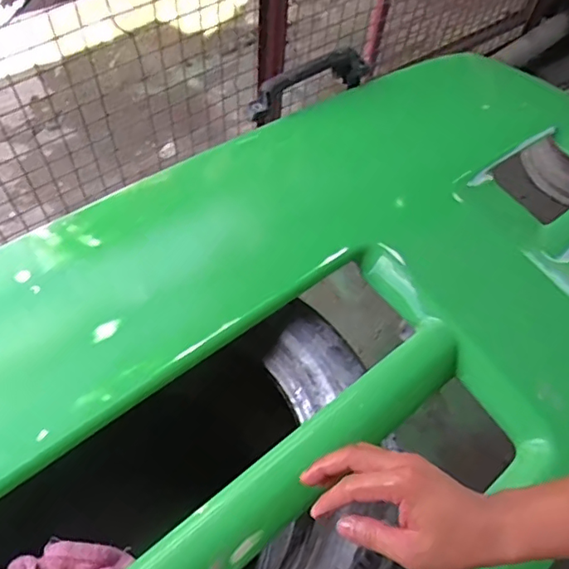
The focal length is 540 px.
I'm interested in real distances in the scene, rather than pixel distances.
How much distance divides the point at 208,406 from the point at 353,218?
456mm

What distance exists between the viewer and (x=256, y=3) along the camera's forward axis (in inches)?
46.17

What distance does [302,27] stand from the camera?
141.7cm

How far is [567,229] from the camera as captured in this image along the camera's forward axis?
0.843 meters

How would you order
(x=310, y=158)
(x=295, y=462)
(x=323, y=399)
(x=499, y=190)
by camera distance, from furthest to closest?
(x=310, y=158)
(x=499, y=190)
(x=323, y=399)
(x=295, y=462)

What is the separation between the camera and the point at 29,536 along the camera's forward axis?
753 mm

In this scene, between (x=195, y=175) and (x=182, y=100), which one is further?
(x=182, y=100)

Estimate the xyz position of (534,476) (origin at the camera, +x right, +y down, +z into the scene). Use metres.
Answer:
(0.276, 0.212, 0.597)

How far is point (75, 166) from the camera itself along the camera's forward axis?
1.195 m

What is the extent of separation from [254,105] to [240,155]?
6.61 inches

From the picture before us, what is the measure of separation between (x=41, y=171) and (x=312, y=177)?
57.5cm

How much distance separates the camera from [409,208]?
1.061m

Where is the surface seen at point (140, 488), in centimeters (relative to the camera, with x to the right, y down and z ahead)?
(-22.8, 32.3, 85.4)

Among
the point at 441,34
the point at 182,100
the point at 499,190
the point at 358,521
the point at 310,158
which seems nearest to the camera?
the point at 358,521

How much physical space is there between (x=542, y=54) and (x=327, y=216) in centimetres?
175.3

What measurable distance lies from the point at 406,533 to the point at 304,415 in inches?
9.31

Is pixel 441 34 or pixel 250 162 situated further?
pixel 441 34

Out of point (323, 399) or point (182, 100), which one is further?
point (182, 100)

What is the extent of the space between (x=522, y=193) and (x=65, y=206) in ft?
4.756

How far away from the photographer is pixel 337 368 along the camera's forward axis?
639 mm

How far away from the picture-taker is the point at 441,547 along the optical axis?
39.6 cm

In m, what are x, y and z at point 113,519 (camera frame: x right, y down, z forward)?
(-0.262, 0.360, 0.827)

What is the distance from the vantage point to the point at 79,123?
3.653 ft
